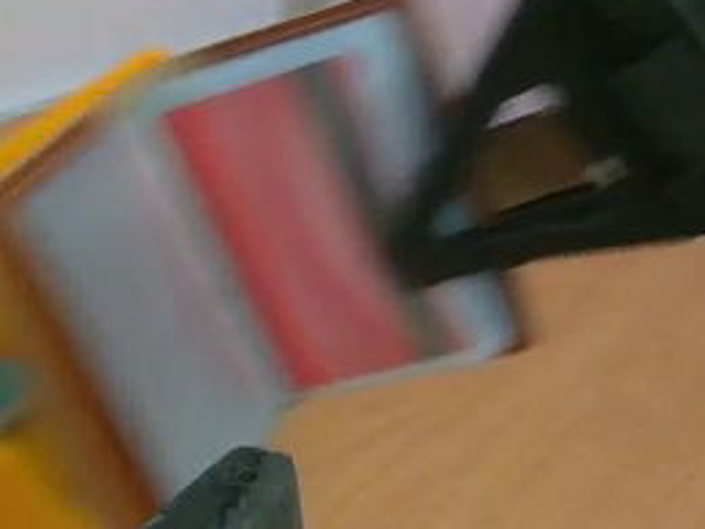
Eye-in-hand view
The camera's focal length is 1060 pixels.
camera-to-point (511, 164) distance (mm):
253
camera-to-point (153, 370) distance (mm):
279
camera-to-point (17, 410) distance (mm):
544
